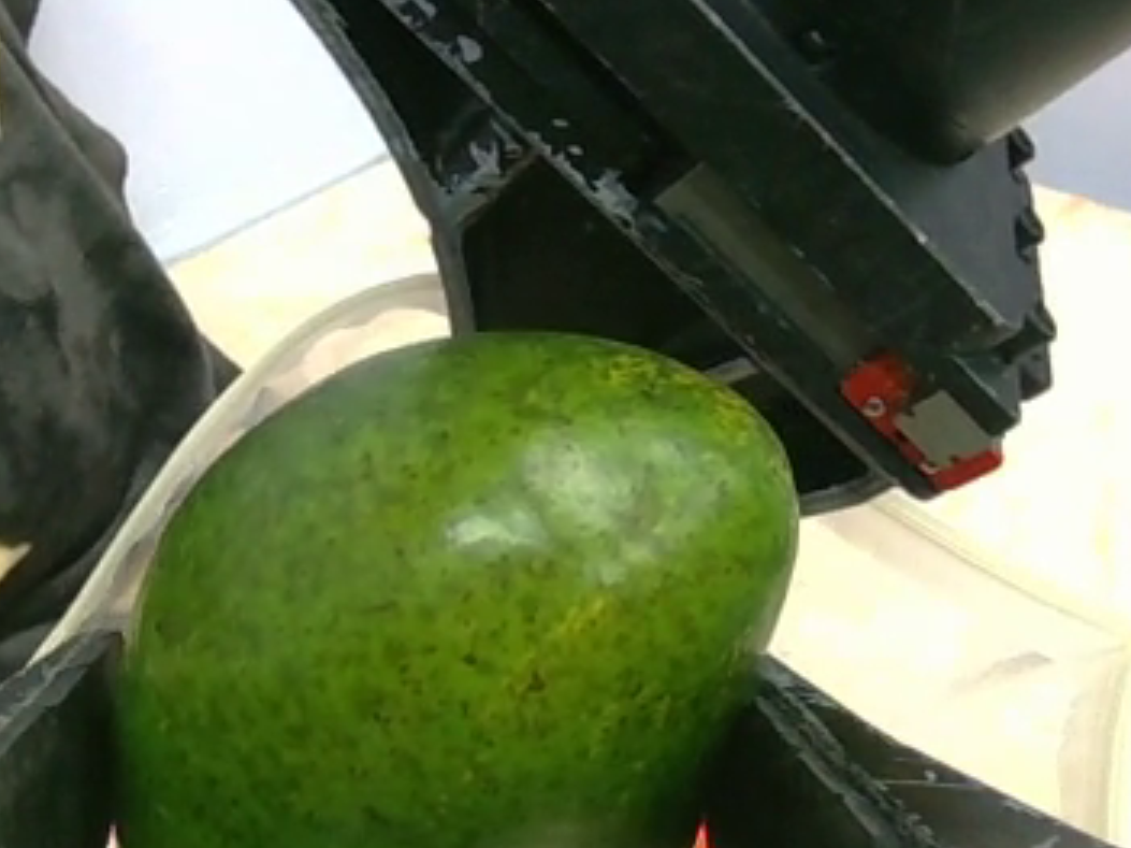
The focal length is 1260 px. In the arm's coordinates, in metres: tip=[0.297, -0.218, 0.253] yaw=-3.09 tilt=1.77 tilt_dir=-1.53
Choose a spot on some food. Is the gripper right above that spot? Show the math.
Food: at (455, 617)
Spot straight below the gripper: (411, 666)
Offset right in the picture ≈ 0.008 m
Offset up in the picture ≈ -0.028 m (measured in the arm's xy plane; from this camera angle, the point appears above the landing spot)
Picture right, in the arm's axes = (cos(yaw), sin(yaw)) = (cos(-3.09), sin(-3.09)) = (-0.999, -0.052)
Picture up, in the arm's axes = (-sin(yaw), cos(yaw)) = (0.052, -0.999)
Move = offset right * picture right + offset up * picture up = 0.008 * (-0.999, -0.052) + (-0.028) * (0.052, -0.999) = (-0.009, 0.028) m
New position = tip + move = (0.297, -0.218) + (-0.009, 0.028) = (0.288, -0.190) m
Length of the move = sqrt((-0.009)^2 + 0.028^2) = 0.029 m
Lined up (within 0.02 m)? 0.029 >= 0.02, so no
